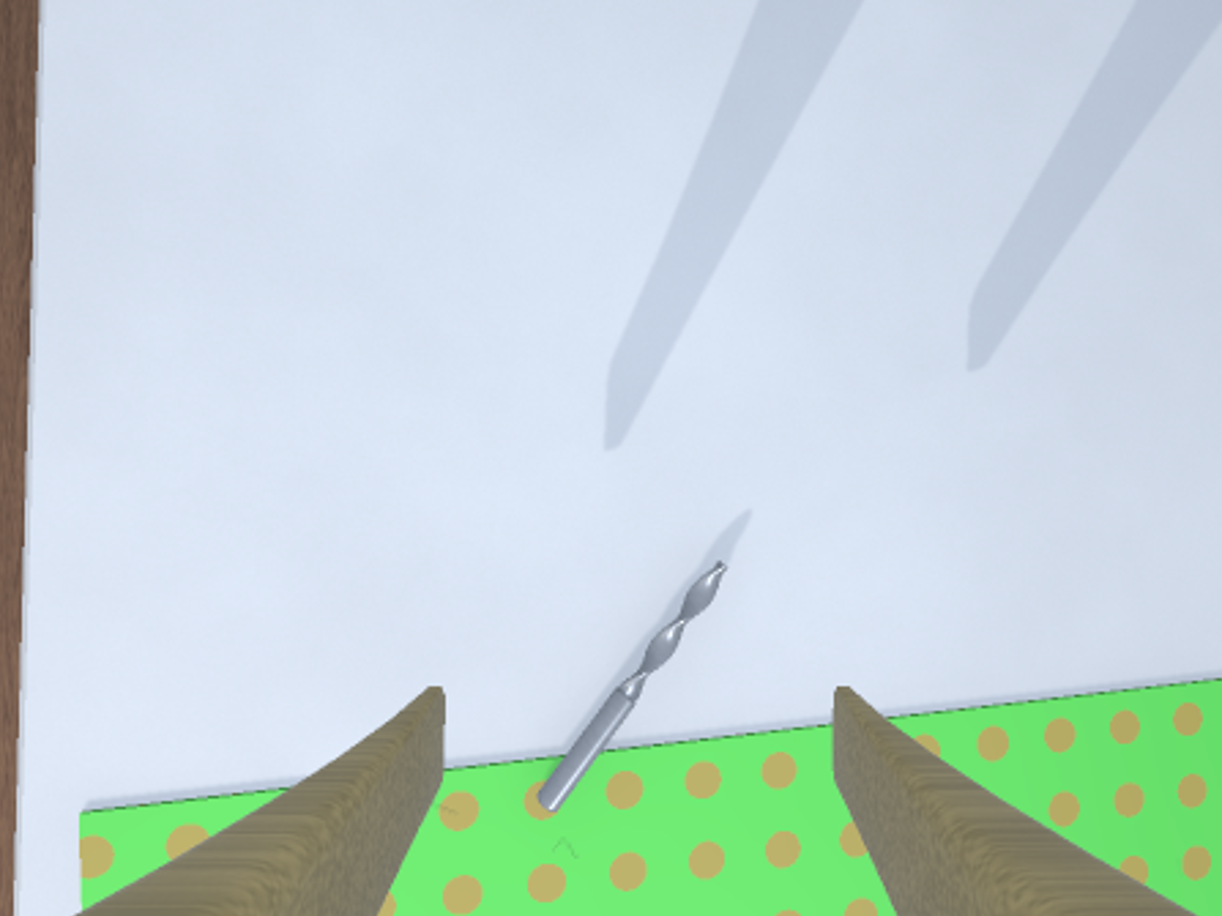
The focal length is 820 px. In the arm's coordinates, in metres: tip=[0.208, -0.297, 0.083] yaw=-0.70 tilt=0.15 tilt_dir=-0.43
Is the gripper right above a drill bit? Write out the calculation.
Drill bit: pixel (624, 695)
Going straight down, the gripper lands at: (616, 668)
Offset right in the image ≈ 0.001 m
Offset up in the image ≈ -0.003 m
Image right, in the arm's axes = (cos(yaw), sin(yaw)) = (cos(-0.70), sin(-0.70)) = (0.765, -0.644)
Image up, in the arm's axes = (-sin(yaw), cos(yaw)) = (0.644, 0.765)
Move = offset right × image right + offset up × image up = 0.001 × (0.765, -0.644) + (-0.003) × (0.644, 0.765) = (-0.001, -0.003) m
Target = tip + move = (0.208, -0.297) + (-0.001, -0.003) = (0.207, -0.300) m
Length of the move = √((-0.001)² + (-0.003)²) = 0.003 m
Lined up (within 0.02 m)? 0.003 < 0.02, so yes
